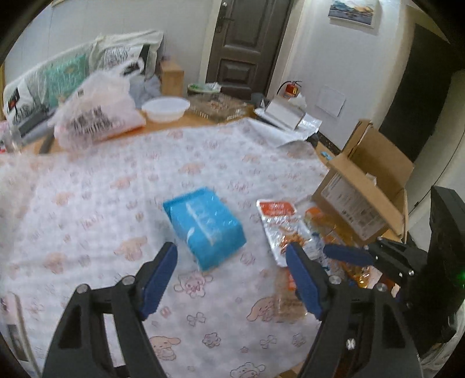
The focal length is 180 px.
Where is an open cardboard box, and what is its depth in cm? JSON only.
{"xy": [366, 186], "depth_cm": 19.8}
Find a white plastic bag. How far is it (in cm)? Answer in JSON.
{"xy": [96, 113], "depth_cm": 25.8}
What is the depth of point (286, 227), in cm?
26.4
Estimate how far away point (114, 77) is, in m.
0.259
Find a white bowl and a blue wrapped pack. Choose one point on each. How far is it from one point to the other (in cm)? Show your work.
White bowl: at (166, 109), depth ≈ 44.5 cm
Blue wrapped pack: at (205, 227), depth ≈ 20.3 cm
Offset in the image plane ≈ 32.9 cm
Depth offset = 44.5 − 20.3 = 24.2 cm
Distance = √(offset in the image plane² + depth offset²) = √(32.9² + 24.2²) = 40.8 cm
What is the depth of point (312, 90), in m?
1.593
